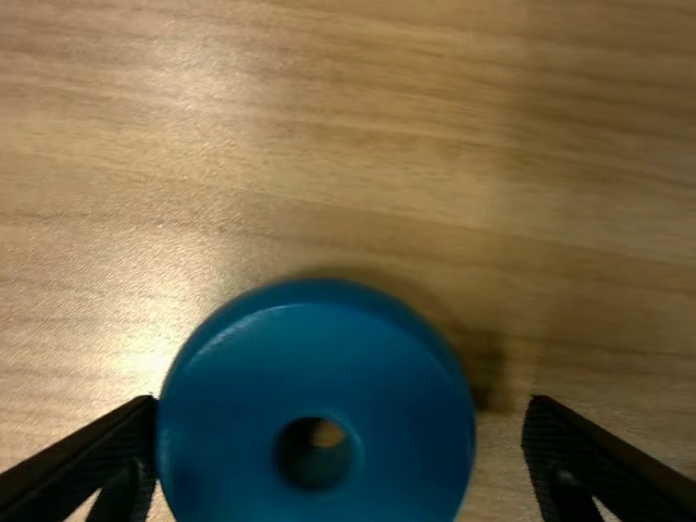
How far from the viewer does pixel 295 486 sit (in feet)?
0.271

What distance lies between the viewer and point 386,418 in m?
0.081

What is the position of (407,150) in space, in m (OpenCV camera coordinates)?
(0.015, -0.025, 0.094)

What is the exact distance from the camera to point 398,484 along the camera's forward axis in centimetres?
8.2

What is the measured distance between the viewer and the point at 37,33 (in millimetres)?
94

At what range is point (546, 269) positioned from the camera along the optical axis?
96 mm

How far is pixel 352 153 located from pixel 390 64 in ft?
0.069

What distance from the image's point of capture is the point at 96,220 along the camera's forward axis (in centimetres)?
9.7

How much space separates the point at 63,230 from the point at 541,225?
0.361 feet

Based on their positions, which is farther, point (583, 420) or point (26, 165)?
point (26, 165)

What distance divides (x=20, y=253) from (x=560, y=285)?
4.98 inches

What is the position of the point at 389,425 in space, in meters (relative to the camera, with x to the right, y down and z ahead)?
(0.009, 0.031, 0.081)

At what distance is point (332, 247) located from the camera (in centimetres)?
9.7

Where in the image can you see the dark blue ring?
(216, 390)

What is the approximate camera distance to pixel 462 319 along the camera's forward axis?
9.8 cm
